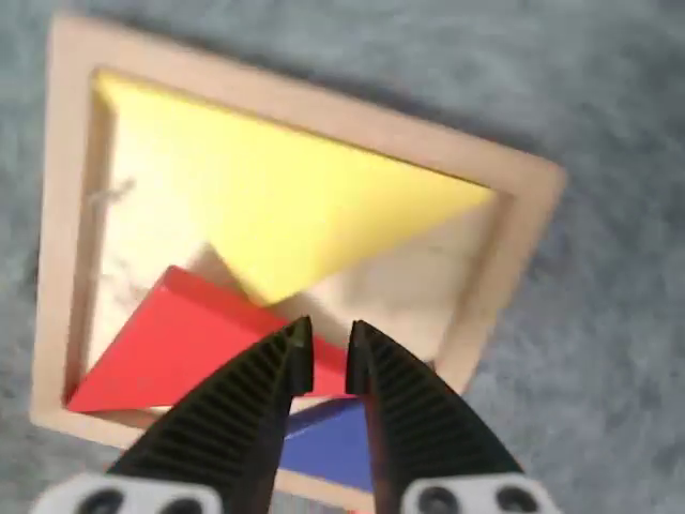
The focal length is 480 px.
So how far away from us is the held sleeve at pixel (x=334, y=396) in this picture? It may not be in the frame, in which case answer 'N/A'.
N/A
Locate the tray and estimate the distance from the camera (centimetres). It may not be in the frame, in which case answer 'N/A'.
(x=321, y=102), 11.5 centimeters
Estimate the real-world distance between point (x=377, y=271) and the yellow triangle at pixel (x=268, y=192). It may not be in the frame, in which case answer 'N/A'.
Approx. 3.8 centimeters
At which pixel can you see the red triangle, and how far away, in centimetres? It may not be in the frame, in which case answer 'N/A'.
(x=171, y=353), 14.1 centimeters
